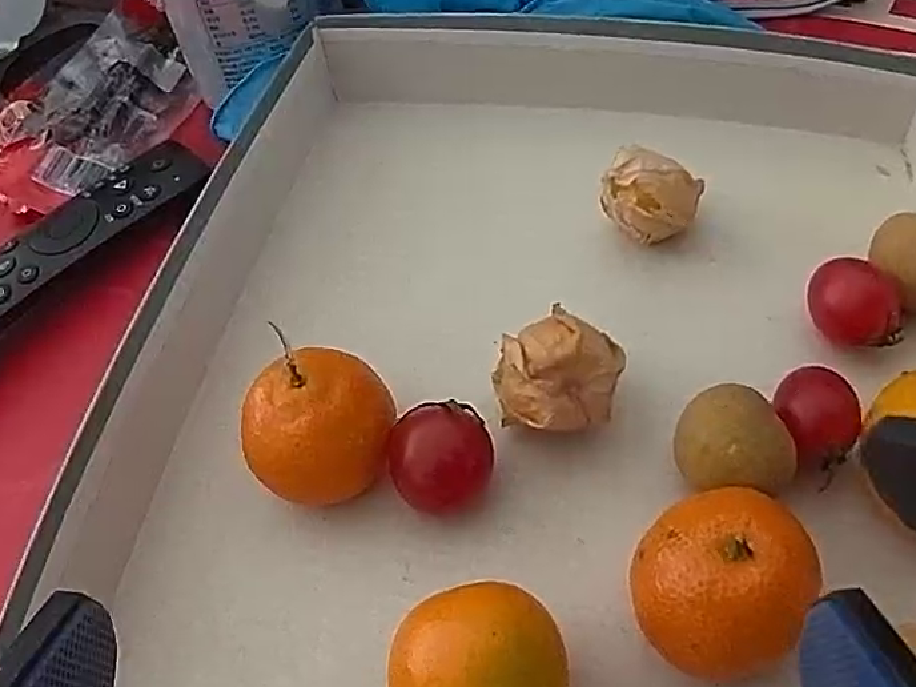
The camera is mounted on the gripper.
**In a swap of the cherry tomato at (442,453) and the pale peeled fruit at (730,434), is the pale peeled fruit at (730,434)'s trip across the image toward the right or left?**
left

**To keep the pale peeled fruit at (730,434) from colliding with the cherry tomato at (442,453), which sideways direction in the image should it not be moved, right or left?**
left

